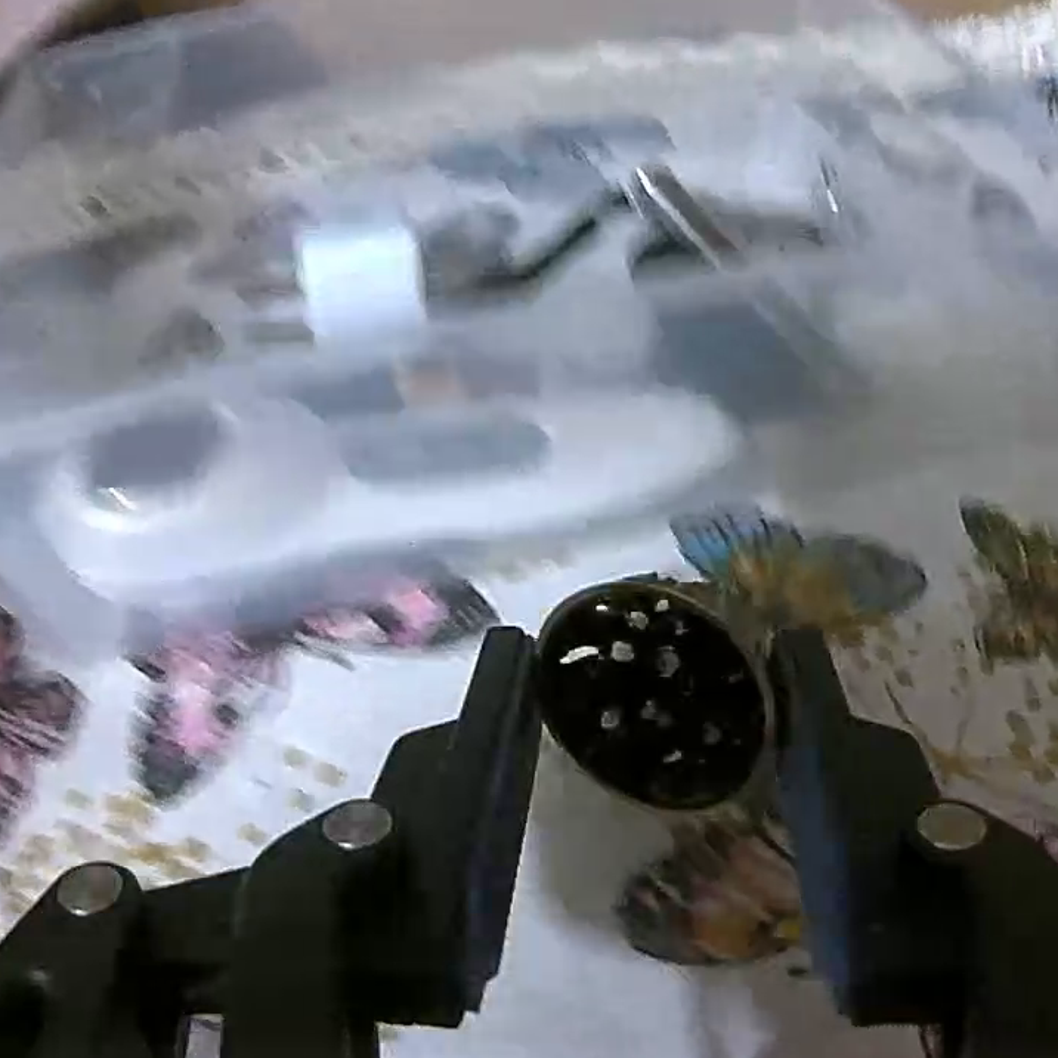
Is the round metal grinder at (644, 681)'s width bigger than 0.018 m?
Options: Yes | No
Yes
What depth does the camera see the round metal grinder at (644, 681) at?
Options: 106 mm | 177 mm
106 mm
